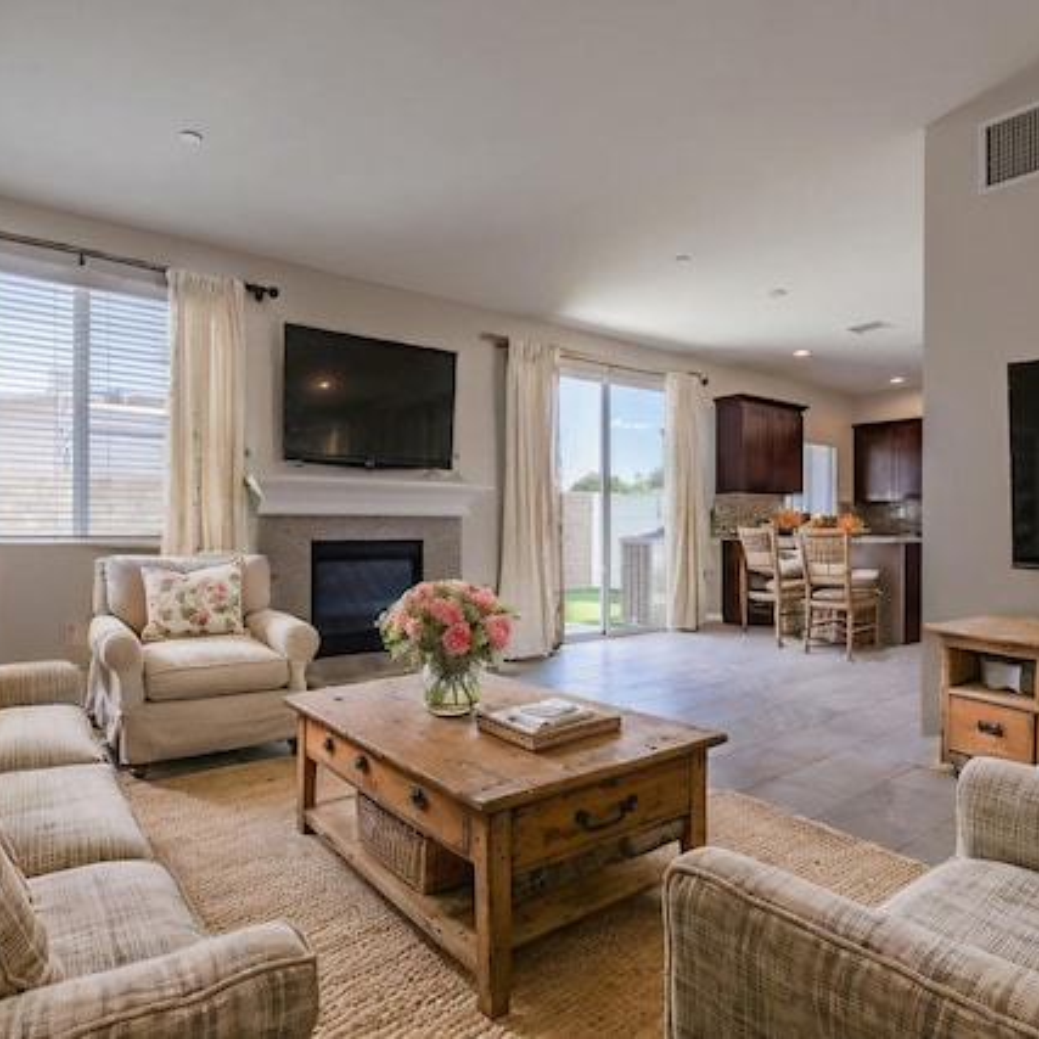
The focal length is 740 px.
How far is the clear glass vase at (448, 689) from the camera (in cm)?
220.3
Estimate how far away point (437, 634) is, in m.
2.125
